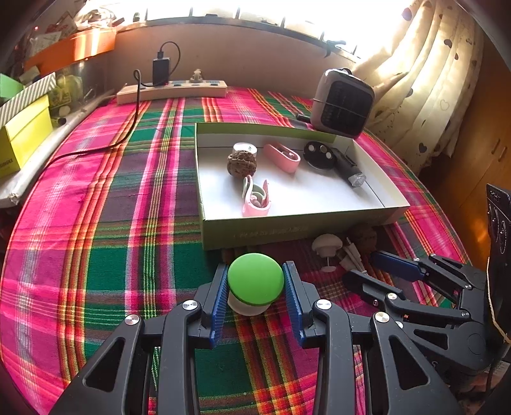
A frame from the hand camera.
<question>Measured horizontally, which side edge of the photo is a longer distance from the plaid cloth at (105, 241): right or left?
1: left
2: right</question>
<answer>2</answer>
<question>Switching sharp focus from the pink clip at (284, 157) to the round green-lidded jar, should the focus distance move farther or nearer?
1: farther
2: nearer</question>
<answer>2</answer>
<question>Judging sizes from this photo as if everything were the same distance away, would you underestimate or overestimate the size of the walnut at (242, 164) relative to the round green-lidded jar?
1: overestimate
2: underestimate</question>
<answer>2</answer>
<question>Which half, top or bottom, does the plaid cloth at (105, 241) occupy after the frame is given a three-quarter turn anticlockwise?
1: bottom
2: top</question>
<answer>2</answer>
